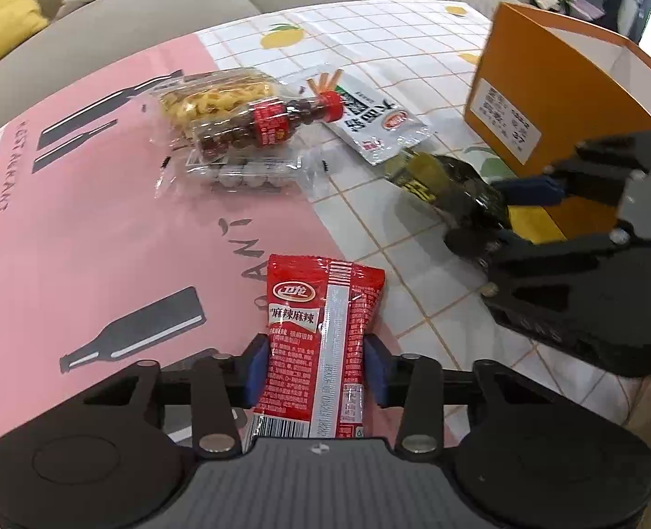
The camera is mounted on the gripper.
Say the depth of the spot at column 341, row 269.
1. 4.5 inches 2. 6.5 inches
2
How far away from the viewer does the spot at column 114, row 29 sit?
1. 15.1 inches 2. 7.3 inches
1
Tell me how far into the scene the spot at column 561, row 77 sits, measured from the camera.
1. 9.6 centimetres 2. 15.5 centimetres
2
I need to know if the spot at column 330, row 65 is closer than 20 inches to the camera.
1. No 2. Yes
2
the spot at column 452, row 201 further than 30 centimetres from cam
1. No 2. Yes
1
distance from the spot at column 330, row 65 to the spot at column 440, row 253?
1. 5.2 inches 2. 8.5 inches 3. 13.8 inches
2
